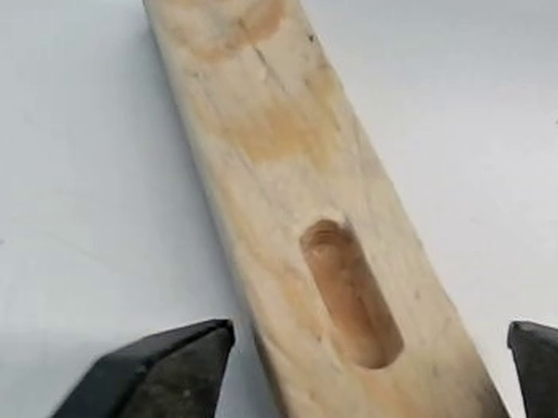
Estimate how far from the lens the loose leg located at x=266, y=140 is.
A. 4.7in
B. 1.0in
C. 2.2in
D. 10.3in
A. 4.7in
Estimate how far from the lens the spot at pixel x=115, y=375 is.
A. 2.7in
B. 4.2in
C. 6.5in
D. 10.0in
A. 2.7in
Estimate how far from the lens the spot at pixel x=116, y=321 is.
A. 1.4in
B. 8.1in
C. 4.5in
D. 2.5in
C. 4.5in
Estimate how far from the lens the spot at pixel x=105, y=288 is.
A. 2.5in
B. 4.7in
B. 4.7in
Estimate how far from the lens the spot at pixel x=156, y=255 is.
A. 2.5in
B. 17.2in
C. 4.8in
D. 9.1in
C. 4.8in
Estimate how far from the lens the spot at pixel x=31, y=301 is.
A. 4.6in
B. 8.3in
A. 4.6in
